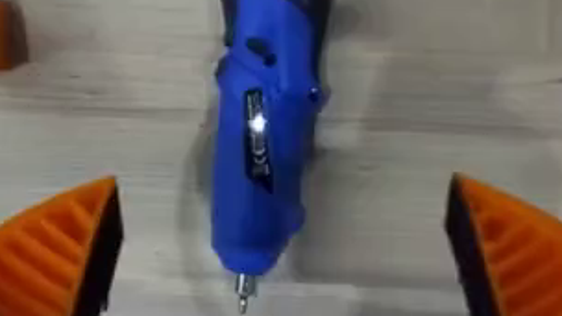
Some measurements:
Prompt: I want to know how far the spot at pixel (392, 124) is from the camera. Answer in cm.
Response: About 37 cm

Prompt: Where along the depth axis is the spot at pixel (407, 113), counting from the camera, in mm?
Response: About 370 mm

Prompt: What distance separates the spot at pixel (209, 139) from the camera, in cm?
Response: About 37 cm

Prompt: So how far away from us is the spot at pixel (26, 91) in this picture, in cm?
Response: About 37 cm

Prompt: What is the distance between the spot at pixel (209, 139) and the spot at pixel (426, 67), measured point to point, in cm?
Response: About 12 cm

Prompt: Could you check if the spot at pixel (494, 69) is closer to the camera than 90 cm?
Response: Yep

